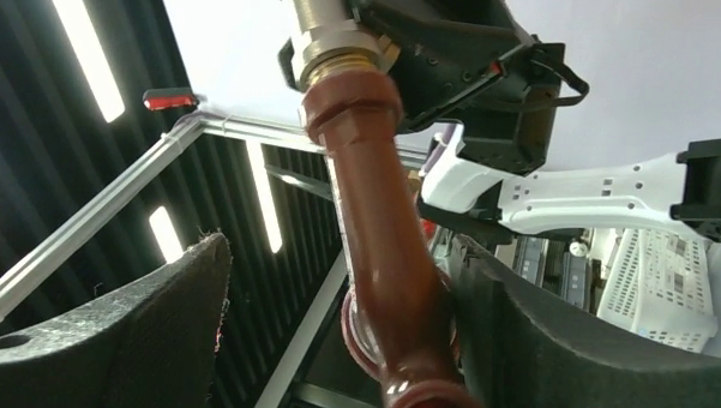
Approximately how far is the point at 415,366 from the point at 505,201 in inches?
18.31

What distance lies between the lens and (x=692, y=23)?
0.607 m

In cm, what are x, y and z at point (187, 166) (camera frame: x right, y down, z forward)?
(-96.8, -21.4, 288.6)

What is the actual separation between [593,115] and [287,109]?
0.507 m

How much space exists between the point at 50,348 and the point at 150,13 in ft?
8.622

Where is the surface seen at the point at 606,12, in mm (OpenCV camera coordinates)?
(309, -241, 633)

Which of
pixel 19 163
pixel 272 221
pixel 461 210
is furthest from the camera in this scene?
pixel 272 221

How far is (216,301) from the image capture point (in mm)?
132

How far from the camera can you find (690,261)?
0.751m

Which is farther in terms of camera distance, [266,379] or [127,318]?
[266,379]

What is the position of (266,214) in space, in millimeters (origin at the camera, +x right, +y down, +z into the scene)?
(-645, 67, 3572)

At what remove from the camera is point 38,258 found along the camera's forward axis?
30.24 inches

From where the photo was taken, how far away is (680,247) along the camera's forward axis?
765 mm

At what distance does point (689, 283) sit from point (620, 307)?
297 millimetres

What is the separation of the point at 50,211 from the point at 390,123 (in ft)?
8.249

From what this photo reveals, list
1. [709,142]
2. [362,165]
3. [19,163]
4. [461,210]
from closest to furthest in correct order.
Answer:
[362,165]
[709,142]
[461,210]
[19,163]

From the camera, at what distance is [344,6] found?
0.143 metres

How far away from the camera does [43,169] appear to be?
2133 millimetres

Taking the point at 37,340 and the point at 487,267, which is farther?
the point at 487,267

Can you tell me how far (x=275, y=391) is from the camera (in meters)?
4.137

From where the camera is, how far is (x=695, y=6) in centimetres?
59.4

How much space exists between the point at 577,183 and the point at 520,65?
0.242m

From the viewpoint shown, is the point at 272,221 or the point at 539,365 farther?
the point at 272,221
